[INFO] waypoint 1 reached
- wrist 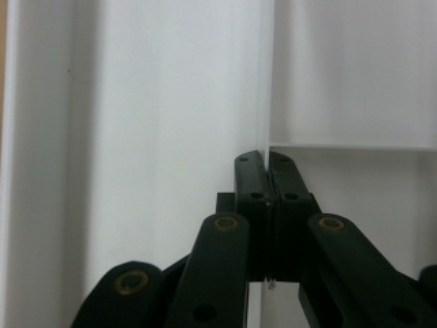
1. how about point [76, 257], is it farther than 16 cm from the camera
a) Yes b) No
a) Yes
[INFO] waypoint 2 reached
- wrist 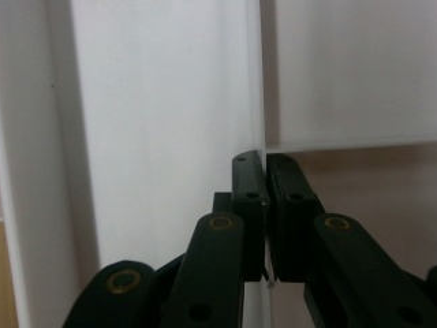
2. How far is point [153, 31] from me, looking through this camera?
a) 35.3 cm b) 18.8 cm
b) 18.8 cm
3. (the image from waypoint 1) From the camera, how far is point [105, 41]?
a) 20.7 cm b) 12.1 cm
a) 20.7 cm
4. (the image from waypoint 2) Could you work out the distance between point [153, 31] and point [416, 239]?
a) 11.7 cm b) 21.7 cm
b) 21.7 cm
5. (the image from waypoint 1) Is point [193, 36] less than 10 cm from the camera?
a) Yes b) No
b) No
